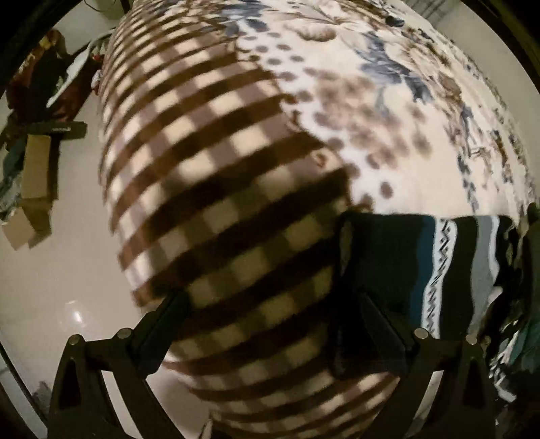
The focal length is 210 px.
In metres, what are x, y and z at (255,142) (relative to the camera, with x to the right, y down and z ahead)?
(-0.009, -0.047, 0.108)

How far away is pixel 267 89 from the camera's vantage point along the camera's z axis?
4.48 inches

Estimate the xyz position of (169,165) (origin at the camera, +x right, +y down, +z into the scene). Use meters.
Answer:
(-0.057, -0.034, 0.101)

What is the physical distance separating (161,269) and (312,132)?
0.389ft

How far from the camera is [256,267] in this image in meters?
0.102

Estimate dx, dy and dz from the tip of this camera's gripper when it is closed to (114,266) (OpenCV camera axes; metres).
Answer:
(-0.132, -0.002, 0.003)

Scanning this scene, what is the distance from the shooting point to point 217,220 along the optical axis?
0.334 ft

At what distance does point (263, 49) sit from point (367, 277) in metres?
0.176

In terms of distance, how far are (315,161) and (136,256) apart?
12.1cm

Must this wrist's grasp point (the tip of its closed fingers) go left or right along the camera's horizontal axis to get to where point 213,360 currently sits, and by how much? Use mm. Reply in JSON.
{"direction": "left", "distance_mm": 33}

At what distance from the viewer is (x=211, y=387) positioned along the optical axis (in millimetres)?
97

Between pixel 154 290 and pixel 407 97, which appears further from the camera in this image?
pixel 407 97

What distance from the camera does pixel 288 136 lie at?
0.369 ft

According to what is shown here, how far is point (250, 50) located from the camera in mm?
116

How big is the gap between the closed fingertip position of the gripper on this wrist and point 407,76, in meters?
0.241

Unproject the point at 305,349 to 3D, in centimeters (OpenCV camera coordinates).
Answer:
(1.9, 6.9, 10.0)

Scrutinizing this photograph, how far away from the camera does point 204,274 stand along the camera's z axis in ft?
0.326

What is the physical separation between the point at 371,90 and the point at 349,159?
74mm

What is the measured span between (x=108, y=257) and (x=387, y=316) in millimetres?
200

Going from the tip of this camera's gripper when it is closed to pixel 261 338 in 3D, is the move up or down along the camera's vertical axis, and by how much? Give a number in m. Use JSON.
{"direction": "down", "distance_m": 0.025}

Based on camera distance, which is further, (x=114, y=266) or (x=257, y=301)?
(x=114, y=266)

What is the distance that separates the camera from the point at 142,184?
0.101 m

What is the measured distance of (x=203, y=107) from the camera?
10.6 centimetres

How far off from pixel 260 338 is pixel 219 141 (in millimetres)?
109
